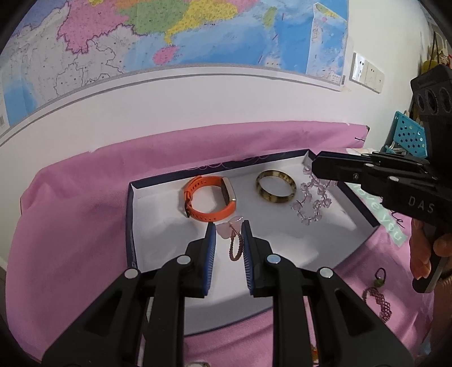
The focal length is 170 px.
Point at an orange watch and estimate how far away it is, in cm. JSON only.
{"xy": [200, 181], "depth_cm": 23.2}
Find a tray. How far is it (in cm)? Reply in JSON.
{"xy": [159, 231], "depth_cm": 18.5}
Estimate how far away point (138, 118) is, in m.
0.25
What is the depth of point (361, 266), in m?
0.15
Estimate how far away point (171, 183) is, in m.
0.23
